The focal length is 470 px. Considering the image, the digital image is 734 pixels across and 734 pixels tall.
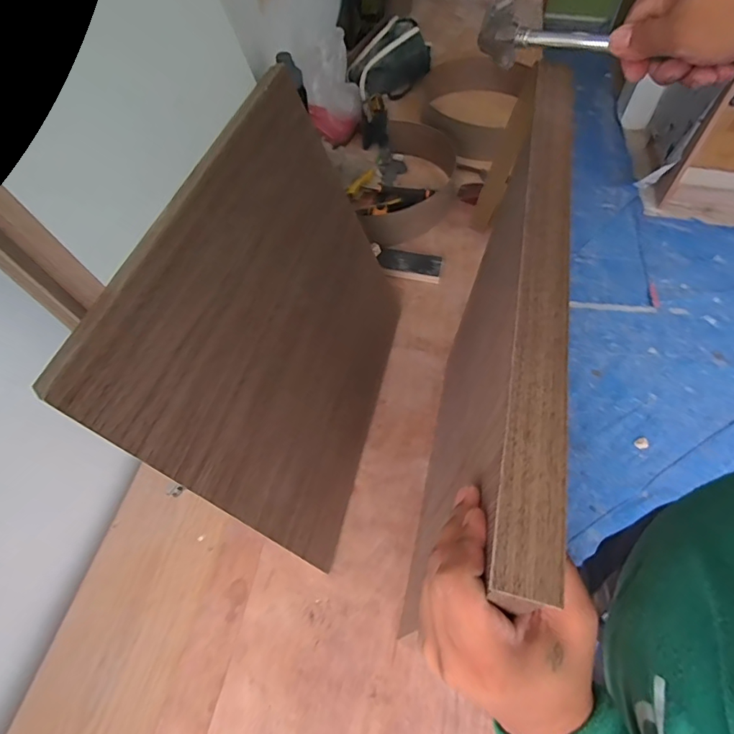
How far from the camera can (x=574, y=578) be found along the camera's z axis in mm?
237

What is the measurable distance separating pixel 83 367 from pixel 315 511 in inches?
13.86

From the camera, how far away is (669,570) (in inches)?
11.02

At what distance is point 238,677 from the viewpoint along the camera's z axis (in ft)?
1.829

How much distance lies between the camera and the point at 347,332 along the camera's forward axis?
2.205ft

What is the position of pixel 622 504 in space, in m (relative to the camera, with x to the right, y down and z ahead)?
(0.687, 0.371, 1.259)

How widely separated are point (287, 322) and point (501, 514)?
0.398m

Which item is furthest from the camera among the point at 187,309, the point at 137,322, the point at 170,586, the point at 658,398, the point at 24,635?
the point at 658,398

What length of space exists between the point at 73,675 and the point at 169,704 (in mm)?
120

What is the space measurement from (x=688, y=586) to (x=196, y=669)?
0.556 meters

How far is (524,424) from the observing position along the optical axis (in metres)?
0.223

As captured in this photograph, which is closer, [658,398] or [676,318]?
[658,398]

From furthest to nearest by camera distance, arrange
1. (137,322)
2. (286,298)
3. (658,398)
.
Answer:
1. (658,398)
2. (286,298)
3. (137,322)

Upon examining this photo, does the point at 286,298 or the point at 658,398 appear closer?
the point at 286,298

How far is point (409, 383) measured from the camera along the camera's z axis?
0.784 meters

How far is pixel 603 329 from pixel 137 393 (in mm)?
1580

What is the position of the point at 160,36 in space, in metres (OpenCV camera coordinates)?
(-0.228, -0.365, 0.516)

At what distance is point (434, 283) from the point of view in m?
0.896

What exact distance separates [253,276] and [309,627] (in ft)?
1.425

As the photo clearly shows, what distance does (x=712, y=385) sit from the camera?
56.60 inches

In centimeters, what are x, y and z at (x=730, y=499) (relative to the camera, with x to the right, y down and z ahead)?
(21.5, 7.8, 27.6)

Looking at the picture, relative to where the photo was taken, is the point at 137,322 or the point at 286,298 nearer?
the point at 137,322

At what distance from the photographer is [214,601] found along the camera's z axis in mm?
613
